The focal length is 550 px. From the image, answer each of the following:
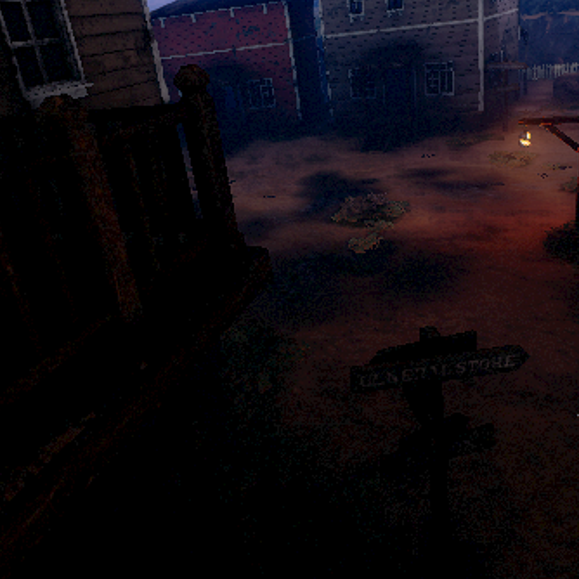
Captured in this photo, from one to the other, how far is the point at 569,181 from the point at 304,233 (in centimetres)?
920

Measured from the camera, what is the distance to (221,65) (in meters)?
29.4

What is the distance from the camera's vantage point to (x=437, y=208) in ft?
57.1

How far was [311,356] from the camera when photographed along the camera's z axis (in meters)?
11.1

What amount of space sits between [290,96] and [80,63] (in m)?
24.6

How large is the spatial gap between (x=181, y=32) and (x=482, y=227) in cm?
2134

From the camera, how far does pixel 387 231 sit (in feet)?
53.5

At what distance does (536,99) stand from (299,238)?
21697 millimetres

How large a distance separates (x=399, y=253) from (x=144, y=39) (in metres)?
9.28

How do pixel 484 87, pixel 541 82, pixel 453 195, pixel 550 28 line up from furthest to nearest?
pixel 550 28, pixel 541 82, pixel 484 87, pixel 453 195

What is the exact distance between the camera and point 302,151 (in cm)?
2653

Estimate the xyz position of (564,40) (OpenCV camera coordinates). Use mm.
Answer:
(19258, -17499, 36740)

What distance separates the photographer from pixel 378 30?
25.7m

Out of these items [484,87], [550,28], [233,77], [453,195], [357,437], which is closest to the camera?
[357,437]

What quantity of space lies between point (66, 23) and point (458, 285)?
384 inches

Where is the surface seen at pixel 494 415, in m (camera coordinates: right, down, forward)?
(3.29, 1.96, 8.88)

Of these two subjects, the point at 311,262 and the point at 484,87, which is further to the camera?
the point at 484,87

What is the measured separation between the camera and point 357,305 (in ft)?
41.5

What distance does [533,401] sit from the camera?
9.01 m

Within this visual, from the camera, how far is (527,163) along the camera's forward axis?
66.8 ft

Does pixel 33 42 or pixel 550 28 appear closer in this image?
pixel 33 42

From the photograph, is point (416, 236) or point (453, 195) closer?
point (416, 236)

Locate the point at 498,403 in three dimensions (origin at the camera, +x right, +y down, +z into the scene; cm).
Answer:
(344, 182, 913)
